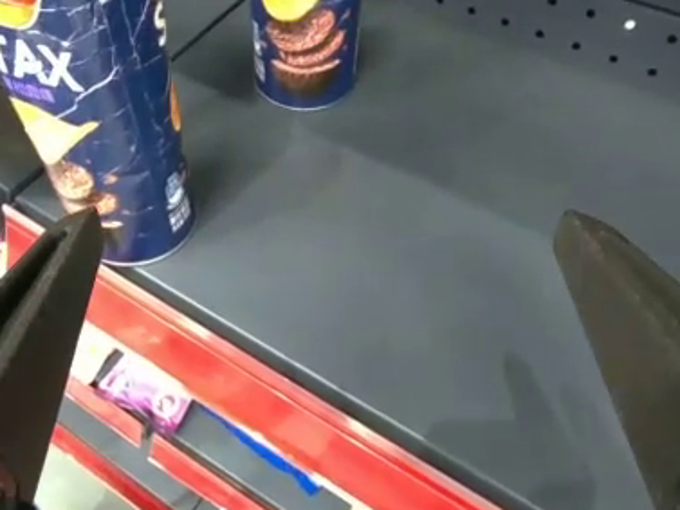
Point x=482, y=163 lies at roughly 36.2 centimeters from the camera.
The image puts point x=228, y=72 at a depth of 39.6 centimeters.
Depth comparison of point x=567, y=354 and point x=22, y=437: the farther is point x=567, y=354.
Seen from the camera, point x=552, y=446 lies at a depth of 26.5 centimeters.
